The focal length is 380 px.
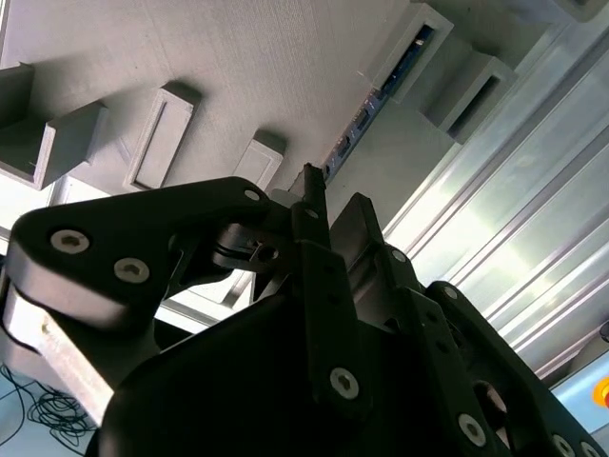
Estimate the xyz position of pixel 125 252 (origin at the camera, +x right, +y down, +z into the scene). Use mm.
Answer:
(-36, 5, 75)

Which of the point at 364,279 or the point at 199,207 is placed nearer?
the point at 199,207

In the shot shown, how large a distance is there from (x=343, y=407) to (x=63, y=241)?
59mm

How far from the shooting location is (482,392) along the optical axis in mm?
97

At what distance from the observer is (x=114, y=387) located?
6.2 centimetres

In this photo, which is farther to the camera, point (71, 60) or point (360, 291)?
point (71, 60)

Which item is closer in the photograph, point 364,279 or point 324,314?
point 324,314

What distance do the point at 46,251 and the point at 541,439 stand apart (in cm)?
10.6

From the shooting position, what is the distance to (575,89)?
182 millimetres

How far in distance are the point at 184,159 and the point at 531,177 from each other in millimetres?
189

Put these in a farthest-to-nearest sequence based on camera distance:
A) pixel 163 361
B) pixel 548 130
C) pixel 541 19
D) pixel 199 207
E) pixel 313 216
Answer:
pixel 548 130
pixel 541 19
pixel 313 216
pixel 199 207
pixel 163 361

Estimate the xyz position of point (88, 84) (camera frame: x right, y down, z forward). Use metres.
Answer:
(-0.102, -0.067, 0.178)

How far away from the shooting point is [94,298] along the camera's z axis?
6.6 cm

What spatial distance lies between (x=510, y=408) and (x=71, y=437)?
1.990m

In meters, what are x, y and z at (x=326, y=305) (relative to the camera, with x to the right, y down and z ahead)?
(0.005, 0.017, 0.083)

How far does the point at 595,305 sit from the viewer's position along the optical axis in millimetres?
254

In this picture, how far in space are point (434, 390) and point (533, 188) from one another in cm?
18.0

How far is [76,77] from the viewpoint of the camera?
176 millimetres

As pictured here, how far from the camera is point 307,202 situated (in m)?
0.129

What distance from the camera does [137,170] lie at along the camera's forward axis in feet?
0.620

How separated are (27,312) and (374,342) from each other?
72mm

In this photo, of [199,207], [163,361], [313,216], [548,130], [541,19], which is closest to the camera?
[163,361]

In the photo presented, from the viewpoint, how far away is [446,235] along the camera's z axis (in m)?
0.227
